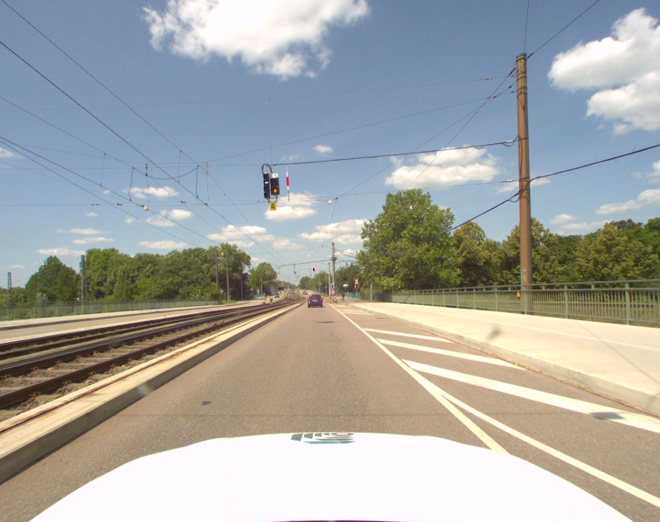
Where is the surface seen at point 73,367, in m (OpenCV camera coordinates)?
(-5.17, 2.11, 7.43)

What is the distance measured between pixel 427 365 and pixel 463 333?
12.0ft

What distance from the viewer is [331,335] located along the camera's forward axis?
42.2ft

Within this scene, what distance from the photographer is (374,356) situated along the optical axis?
866 cm

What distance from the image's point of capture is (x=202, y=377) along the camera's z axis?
6577 millimetres

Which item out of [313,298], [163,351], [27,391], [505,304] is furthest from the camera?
[313,298]

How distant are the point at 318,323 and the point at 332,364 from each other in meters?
10.5

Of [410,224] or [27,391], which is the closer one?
[27,391]

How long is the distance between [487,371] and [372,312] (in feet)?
69.3

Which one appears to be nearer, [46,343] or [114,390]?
[114,390]

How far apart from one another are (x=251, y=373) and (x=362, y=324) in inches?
425

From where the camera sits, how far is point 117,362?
7307 mm

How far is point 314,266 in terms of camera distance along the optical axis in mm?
65969

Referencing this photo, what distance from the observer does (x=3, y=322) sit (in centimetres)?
2290

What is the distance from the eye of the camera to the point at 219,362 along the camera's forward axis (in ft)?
26.2

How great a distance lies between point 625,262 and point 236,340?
4973 cm

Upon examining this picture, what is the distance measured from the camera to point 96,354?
8870mm

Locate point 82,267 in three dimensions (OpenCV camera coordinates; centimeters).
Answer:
(-3333, 95, 5053)

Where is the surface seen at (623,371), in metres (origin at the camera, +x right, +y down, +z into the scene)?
(4.30, 1.61, 5.71)

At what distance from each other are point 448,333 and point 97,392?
31.7ft

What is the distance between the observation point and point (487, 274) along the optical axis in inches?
2527

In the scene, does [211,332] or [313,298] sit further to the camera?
[313,298]

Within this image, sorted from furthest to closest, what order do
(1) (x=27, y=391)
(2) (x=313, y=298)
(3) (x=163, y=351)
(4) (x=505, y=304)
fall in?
1. (2) (x=313, y=298)
2. (4) (x=505, y=304)
3. (3) (x=163, y=351)
4. (1) (x=27, y=391)
